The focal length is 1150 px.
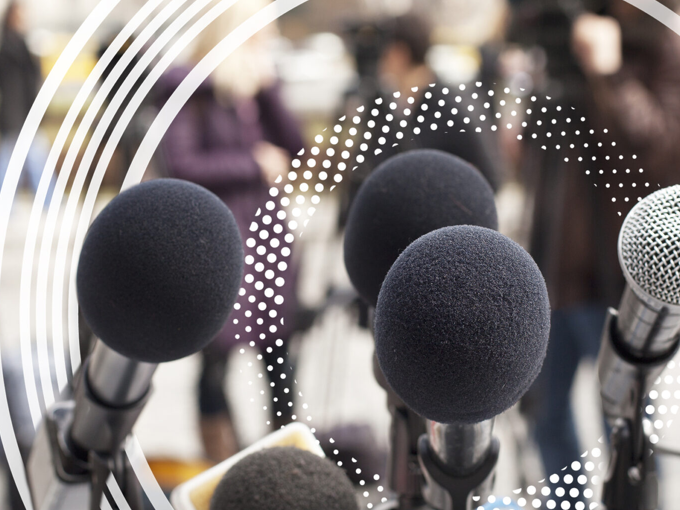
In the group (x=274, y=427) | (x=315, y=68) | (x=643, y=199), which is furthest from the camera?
(x=315, y=68)

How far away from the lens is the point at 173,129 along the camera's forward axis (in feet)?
4.05

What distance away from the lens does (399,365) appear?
58 centimetres

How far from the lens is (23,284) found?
865 millimetres

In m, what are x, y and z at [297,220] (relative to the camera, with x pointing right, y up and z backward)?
(-0.03, 0.02, -0.83)

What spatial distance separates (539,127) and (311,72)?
1934mm

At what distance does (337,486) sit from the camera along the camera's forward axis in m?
0.76

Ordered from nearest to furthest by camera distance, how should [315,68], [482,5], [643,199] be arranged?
[643,199] → [482,5] → [315,68]

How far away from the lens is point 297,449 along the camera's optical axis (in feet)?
2.54

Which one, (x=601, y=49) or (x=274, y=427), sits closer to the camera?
(x=274, y=427)

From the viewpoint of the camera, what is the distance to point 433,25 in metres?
1.86

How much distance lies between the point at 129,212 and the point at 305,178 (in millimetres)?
168

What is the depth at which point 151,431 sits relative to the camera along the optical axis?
2.84m

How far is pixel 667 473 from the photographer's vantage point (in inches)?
82.7

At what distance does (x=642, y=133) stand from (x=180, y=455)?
2.23 m

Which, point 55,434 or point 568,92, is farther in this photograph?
point 568,92

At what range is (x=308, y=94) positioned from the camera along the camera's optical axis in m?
2.77

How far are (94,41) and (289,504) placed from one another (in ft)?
1.78

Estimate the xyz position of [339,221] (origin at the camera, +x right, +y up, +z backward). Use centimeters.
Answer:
(0, 2, -86)

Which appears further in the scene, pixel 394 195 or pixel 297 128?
pixel 297 128

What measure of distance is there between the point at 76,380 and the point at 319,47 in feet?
9.18

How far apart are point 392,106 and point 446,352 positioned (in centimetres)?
35

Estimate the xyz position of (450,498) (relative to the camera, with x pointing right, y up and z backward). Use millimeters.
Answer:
(70, -153, -714)
